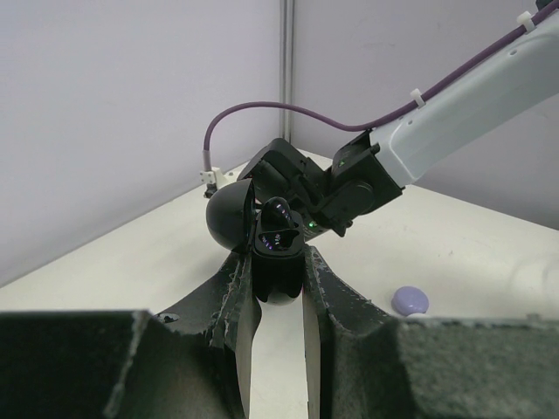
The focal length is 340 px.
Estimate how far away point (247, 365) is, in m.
0.100
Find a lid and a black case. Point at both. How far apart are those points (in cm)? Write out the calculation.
Lid: pixel (228, 219), depth ≈ 12.4 cm
Black case: pixel (276, 283), depth ≈ 12.6 cm
Gap in the image plane ≈ 2.9 cm
Depth gap = 12.6 − 12.4 = 0.2 cm
Straight-line distance = √(gap in the image plane² + depth gap²) = √(2.9² + 0.2²) = 2.9 cm
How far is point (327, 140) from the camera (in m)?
0.950
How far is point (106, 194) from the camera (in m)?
0.641
